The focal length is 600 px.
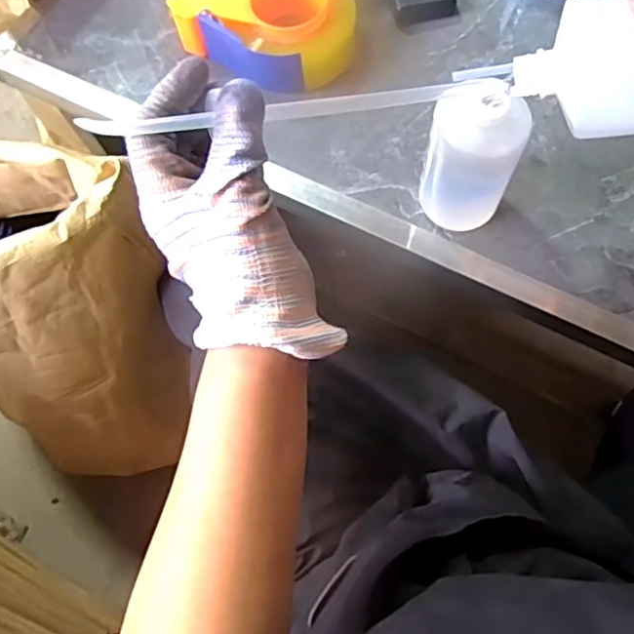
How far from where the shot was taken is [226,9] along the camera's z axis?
0.550m

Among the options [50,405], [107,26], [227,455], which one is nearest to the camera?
[227,455]

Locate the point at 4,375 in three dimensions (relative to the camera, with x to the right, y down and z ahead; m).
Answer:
(-0.323, 0.051, 0.671)

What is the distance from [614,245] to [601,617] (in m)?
0.339

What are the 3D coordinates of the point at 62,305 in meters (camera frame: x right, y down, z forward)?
(-0.238, -0.018, 0.593)

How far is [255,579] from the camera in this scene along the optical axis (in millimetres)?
310

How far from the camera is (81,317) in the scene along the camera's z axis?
60.8 cm

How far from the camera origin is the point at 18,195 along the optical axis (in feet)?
2.278

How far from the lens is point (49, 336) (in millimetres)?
608

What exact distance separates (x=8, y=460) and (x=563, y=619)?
90.4cm

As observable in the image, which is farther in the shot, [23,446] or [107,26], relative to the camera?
[23,446]

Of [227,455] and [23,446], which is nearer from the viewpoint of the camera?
[227,455]

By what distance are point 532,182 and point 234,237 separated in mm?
366

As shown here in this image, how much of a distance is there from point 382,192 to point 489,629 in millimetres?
362

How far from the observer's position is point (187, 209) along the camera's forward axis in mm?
287

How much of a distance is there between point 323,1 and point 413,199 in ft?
0.721

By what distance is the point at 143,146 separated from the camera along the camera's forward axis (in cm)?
29.3

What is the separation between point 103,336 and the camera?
63.2cm

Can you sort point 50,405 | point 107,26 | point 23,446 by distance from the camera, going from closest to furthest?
1. point 107,26
2. point 50,405
3. point 23,446

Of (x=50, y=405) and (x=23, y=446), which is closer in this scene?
(x=50, y=405)

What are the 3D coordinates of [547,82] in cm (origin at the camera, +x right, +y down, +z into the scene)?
(15.1, -15.4, 36.3)

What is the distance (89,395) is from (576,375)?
2.012 feet

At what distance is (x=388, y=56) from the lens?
1.942 feet
